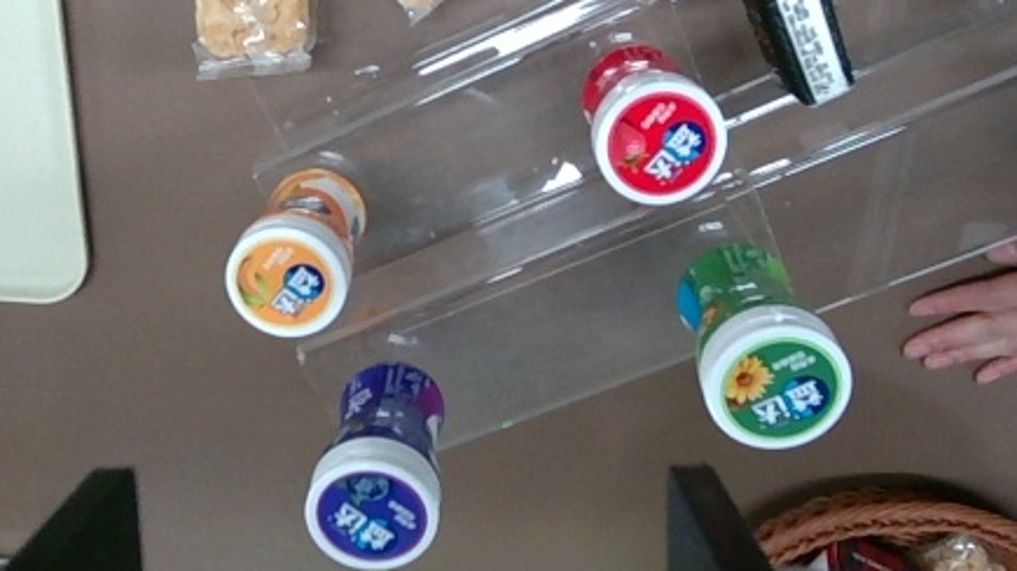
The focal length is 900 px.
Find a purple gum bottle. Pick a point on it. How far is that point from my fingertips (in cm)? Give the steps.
Where the fingertips would meet: at (412, 475), depth ≈ 15.5 cm
Purple gum bottle: at (377, 473), depth ≈ 35.7 cm
Forward = object depth - fingertip depth = 35.7 - 15.5 = 20.2 cm
Right of the fingertips ≈ -2.6 cm
Down from the fingertips ≈ 6.9 cm
Straight-line distance = √(forward² + right² + down²) = √(20.2² + (-2.6)² + 6.9²) = 21.5 cm
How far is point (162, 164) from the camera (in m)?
0.567
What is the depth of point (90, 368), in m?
0.615
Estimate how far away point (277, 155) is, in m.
0.563
